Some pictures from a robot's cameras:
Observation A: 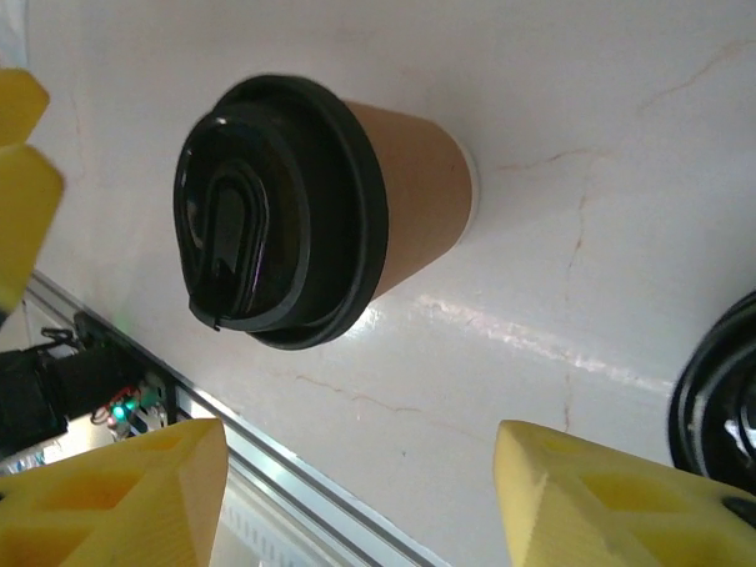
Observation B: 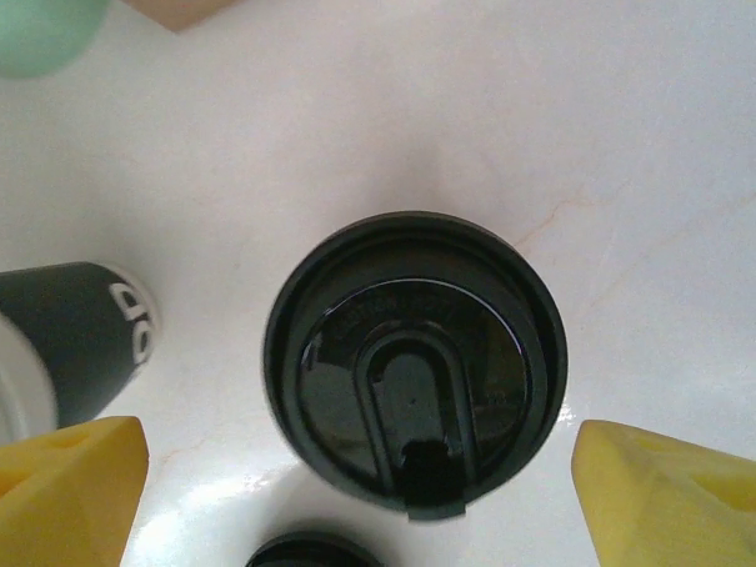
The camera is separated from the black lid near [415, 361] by 13 centimeters.
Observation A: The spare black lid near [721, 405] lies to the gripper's right.
